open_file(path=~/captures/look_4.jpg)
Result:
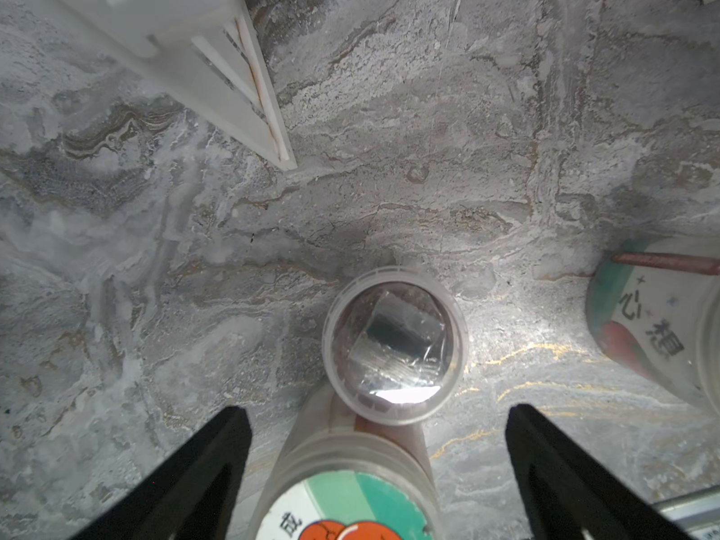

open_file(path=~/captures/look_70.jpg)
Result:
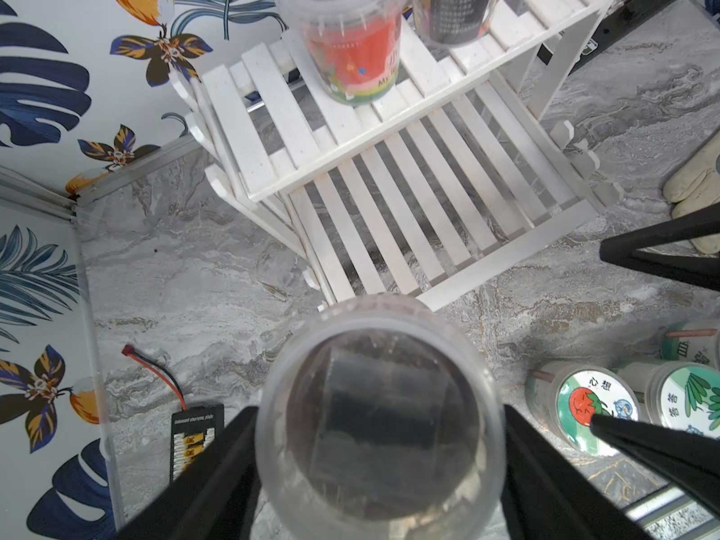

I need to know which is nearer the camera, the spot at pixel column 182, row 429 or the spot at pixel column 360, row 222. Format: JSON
{"result": "spot at pixel column 360, row 222"}
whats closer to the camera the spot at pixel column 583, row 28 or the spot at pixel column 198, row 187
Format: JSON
{"result": "spot at pixel column 583, row 28"}
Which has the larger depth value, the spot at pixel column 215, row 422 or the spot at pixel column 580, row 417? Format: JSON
{"result": "spot at pixel column 215, row 422"}
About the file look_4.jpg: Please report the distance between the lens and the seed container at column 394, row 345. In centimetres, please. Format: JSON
{"result_cm": 14.6}
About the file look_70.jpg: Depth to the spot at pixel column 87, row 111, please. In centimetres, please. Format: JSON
{"result_cm": 48.0}
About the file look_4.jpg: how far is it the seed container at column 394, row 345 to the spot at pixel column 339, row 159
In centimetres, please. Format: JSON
{"result_cm": 11.8}
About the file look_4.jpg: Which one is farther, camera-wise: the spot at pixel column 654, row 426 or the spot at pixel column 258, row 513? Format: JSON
{"result": "spot at pixel column 654, row 426"}
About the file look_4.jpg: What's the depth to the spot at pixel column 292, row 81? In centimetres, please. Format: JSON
{"result_cm": 19.4}
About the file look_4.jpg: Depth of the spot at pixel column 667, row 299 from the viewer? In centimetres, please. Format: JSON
{"result_cm": 13.8}
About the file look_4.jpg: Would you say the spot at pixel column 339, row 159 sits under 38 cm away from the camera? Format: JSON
{"result": true}
